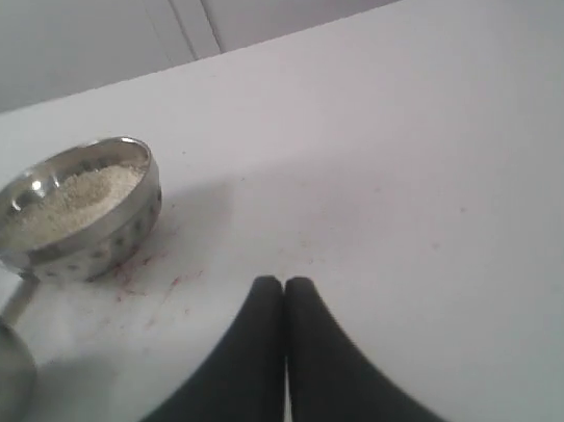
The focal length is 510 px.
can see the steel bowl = True.
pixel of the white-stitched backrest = Not in the image.
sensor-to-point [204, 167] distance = 497 mm.
